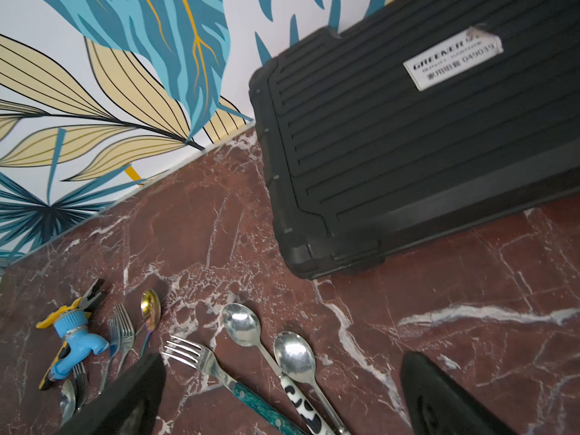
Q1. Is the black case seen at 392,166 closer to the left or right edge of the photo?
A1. right

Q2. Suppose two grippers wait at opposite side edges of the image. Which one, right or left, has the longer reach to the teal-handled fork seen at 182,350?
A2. right

